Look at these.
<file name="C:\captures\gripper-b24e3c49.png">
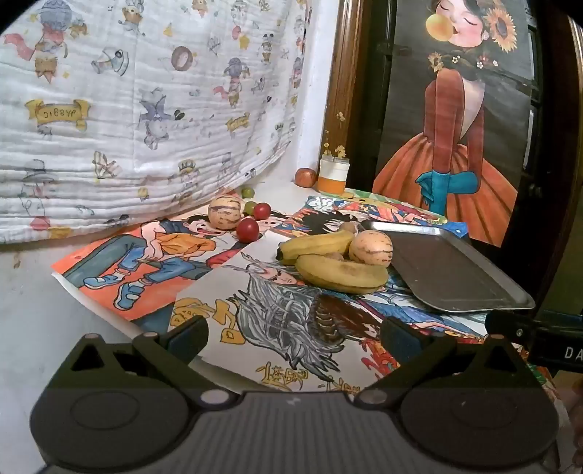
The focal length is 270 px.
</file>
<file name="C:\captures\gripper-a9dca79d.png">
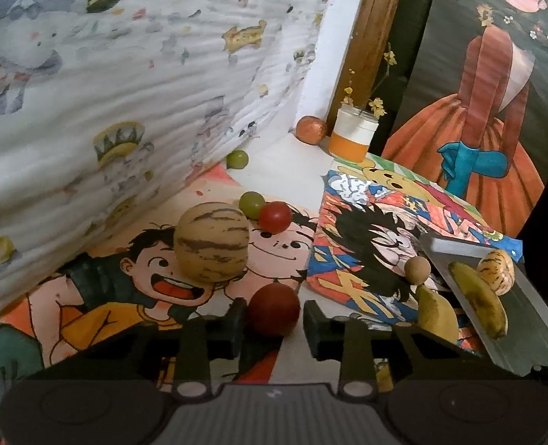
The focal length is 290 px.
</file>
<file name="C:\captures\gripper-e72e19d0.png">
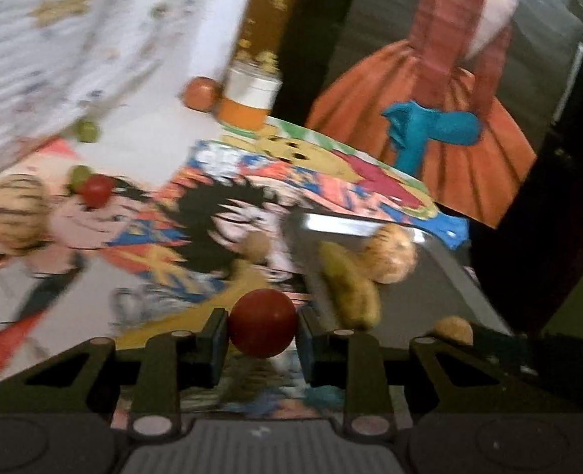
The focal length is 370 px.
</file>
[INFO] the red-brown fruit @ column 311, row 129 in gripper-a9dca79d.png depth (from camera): 54.8 cm
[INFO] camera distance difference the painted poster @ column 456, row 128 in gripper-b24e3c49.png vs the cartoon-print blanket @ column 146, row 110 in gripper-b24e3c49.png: 54.9 cm
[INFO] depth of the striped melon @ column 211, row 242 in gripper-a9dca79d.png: 16.0 cm
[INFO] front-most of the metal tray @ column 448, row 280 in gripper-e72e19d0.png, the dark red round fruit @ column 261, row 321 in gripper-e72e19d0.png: The dark red round fruit
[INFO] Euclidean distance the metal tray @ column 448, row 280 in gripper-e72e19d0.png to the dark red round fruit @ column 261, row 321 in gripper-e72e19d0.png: 30.8 cm
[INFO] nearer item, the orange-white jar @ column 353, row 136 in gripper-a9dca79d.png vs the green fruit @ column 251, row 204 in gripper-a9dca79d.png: The green fruit
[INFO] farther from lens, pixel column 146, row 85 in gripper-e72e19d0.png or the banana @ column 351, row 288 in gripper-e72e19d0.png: Pixel column 146, row 85 in gripper-e72e19d0.png
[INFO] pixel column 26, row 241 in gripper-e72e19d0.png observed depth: 20.0 cm
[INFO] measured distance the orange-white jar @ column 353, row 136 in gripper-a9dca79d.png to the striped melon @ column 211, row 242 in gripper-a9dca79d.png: 42.8 cm
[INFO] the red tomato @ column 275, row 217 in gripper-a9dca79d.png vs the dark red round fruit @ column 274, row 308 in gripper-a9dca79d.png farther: The red tomato
